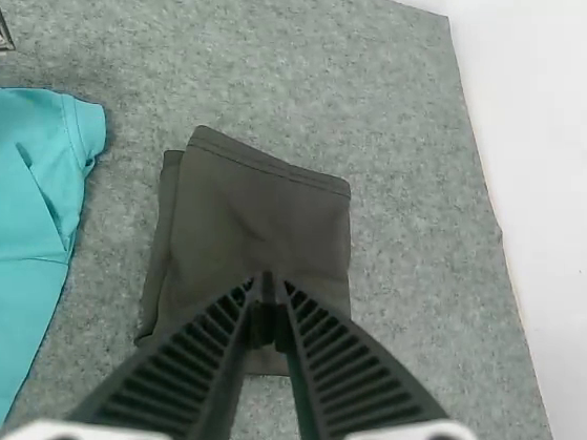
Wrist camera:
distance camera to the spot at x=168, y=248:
34 cm.
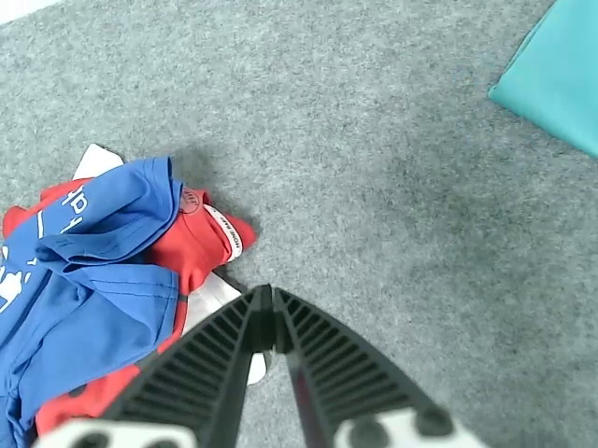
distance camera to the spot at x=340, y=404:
8 cm.
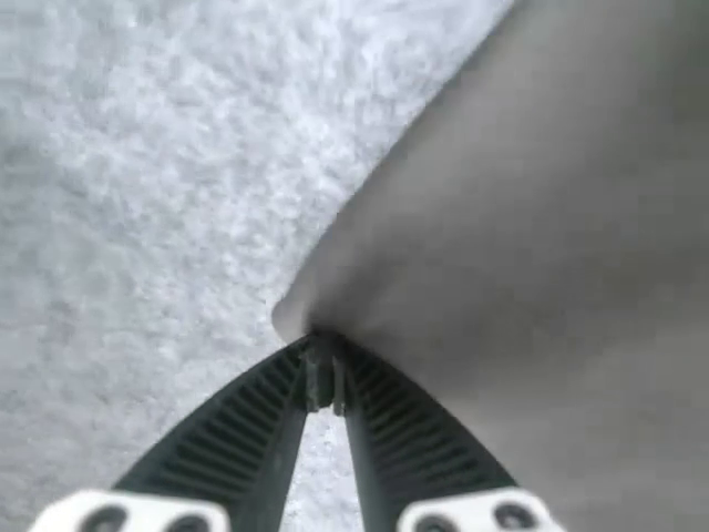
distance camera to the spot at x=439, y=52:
10 cm.
